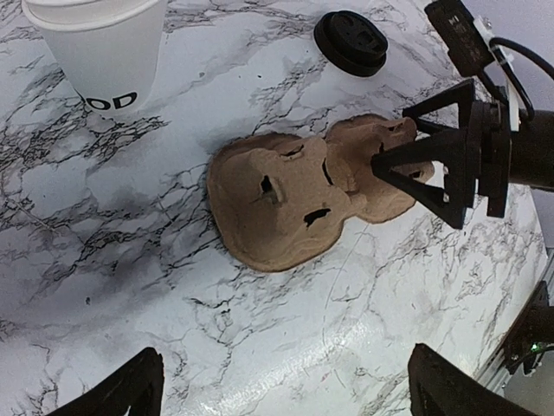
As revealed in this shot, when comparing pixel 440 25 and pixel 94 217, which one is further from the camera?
pixel 94 217

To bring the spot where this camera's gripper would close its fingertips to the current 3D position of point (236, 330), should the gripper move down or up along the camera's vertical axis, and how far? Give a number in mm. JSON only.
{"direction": "down", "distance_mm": 31}

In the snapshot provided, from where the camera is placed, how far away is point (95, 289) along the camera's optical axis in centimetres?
16.8

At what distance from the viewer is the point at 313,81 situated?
268mm

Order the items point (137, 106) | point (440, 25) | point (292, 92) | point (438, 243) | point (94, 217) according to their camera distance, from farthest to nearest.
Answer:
point (438, 243) → point (292, 92) → point (137, 106) → point (94, 217) → point (440, 25)

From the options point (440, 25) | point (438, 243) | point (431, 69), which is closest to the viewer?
point (440, 25)

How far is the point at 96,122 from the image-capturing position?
18.8 cm

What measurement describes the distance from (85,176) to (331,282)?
0.21 metres

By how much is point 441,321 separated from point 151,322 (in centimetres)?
27.9

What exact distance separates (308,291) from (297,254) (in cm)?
3.5

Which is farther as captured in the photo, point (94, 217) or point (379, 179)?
point (379, 179)

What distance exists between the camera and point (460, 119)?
0.22 meters

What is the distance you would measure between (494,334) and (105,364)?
0.44 metres

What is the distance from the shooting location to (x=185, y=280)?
0.19 meters

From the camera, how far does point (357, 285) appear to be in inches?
9.45

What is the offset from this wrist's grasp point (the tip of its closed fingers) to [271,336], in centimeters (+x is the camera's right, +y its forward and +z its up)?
(-0.9, 11.3, -3.9)

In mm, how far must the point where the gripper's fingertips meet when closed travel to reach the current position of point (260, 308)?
117

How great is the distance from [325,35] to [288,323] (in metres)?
0.28

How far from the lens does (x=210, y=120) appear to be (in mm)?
222

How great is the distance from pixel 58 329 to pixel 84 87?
16.5 centimetres

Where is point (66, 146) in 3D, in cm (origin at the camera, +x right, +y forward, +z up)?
(-16.4, 17.6, 5.1)

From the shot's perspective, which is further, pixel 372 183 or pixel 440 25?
pixel 372 183

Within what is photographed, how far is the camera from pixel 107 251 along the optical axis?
177 millimetres

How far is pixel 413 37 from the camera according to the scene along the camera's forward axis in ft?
1.19

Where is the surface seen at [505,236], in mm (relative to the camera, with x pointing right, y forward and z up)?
(335, 350, -34)

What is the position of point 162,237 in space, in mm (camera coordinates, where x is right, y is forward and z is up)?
(-84, 193, -17)

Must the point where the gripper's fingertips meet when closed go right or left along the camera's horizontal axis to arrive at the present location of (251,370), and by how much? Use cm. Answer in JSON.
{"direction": "left", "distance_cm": 2.4}
